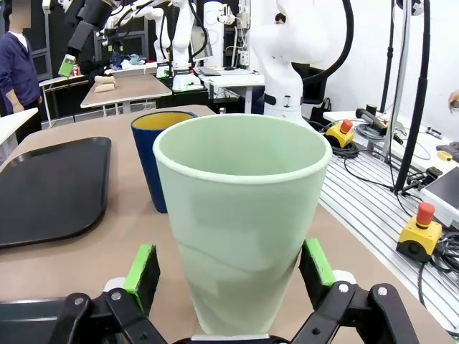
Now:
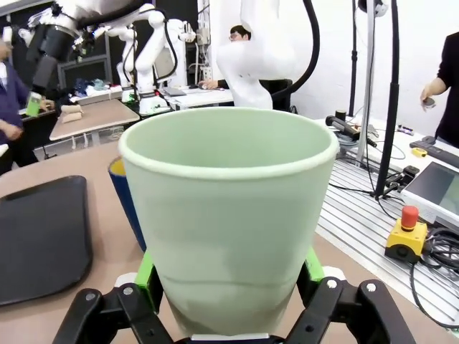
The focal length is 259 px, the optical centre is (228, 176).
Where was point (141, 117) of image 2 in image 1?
[173, 92]
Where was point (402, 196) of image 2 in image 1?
[422, 194]
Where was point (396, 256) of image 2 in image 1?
[408, 252]
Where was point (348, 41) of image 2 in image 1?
[385, 36]
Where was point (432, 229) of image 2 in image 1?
[447, 232]
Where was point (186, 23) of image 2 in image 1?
[226, 5]
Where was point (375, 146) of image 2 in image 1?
[401, 143]
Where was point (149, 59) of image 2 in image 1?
[186, 38]
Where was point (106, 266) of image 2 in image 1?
[117, 218]
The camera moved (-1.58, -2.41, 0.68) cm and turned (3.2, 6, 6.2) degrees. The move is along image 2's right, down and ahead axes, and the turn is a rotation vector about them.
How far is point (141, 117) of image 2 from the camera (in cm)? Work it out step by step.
In image 1: (173, 92)
Lens distortion: too large to triangulate
Depth by eye ≈ 165.5 cm
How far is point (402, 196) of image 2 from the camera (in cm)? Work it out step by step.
In image 1: (422, 194)
Lens distortion: too large to triangulate
Depth by eye ≈ 56.6 cm
